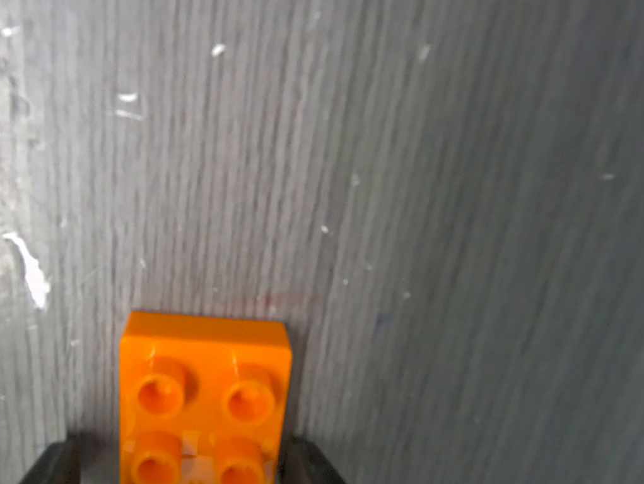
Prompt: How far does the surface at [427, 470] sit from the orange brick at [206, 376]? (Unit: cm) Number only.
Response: 5.8

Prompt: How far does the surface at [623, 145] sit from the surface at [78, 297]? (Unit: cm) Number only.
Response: 10.0

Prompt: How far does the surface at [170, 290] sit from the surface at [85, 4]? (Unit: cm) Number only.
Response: 4.9

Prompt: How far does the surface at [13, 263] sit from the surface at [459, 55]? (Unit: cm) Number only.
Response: 8.6

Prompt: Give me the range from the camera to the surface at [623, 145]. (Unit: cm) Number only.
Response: 8.9

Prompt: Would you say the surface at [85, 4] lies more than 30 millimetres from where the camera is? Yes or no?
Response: yes

